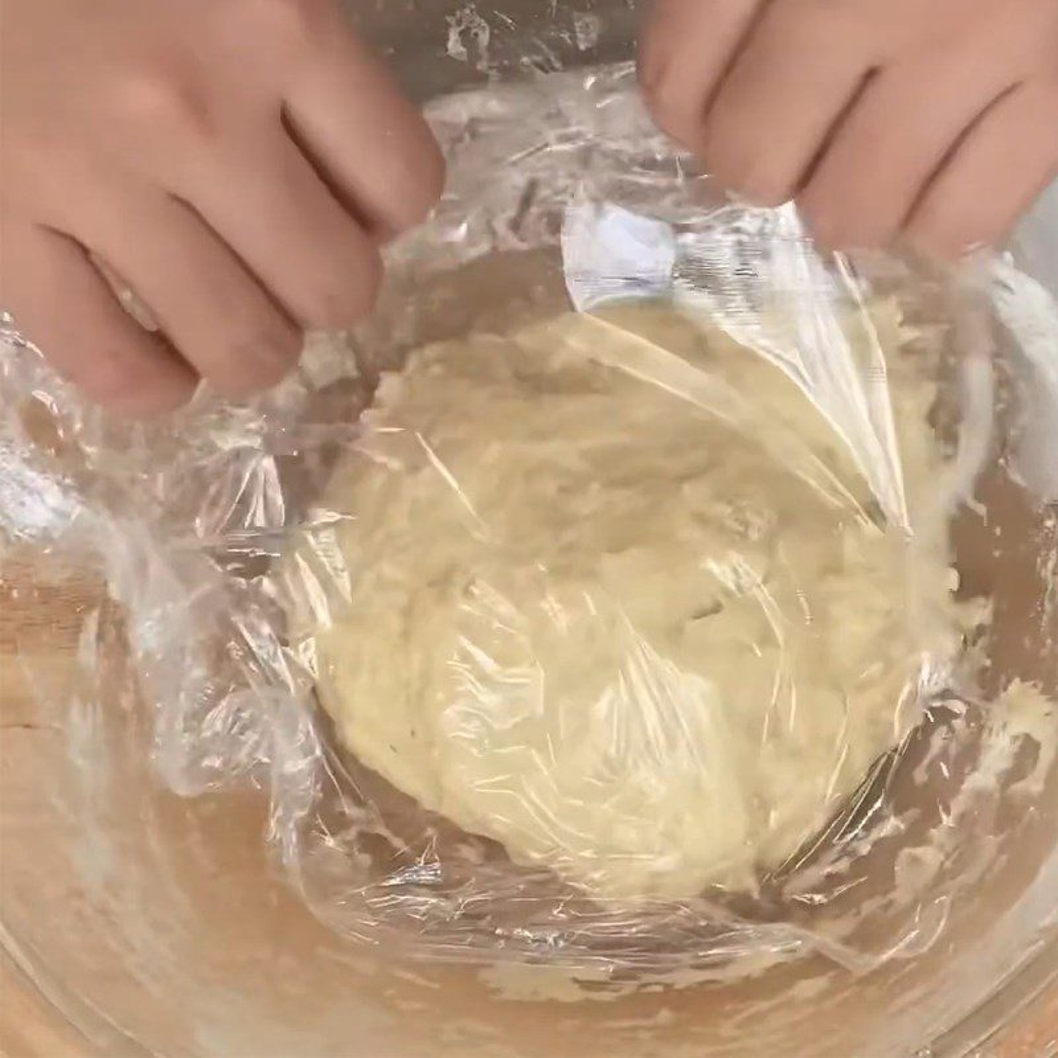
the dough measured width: 145 mm
